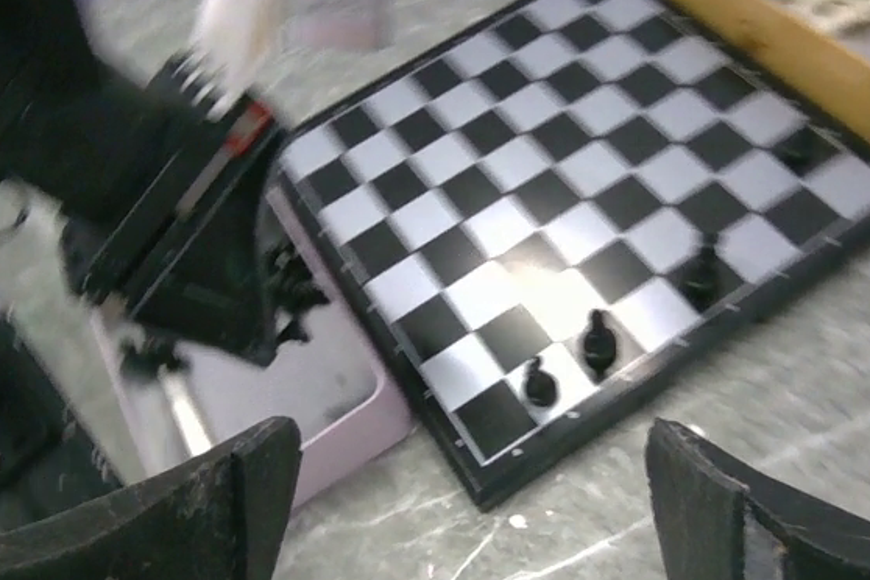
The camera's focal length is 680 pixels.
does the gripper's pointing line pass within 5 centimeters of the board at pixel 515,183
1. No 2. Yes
1
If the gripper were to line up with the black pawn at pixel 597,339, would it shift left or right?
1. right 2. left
1
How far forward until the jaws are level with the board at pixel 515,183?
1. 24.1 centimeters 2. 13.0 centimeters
1
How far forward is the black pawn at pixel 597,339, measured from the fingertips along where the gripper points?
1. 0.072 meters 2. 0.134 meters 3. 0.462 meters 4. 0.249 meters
2
